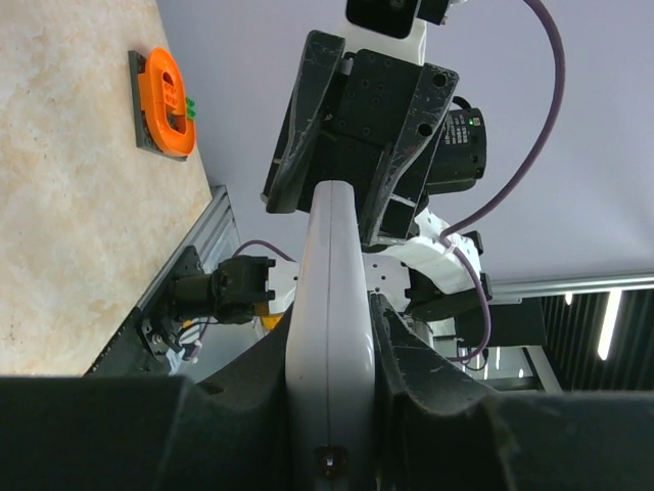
more remote of the point at (25, 135) and the point at (41, 415) = The point at (25, 135).
the point at (198, 42) to the point at (25, 135) dist = 0.428 m.
camera proximity the point at (320, 445) vs the point at (188, 165) = The point at (320, 445).
measured depth of the point at (243, 42) = 0.747 m.
real distance the point at (41, 415) to the point at (87, 321) = 0.492 m.
lens-to-point at (87, 321) distance = 0.468 m.
camera depth of the point at (198, 42) = 0.753 m.
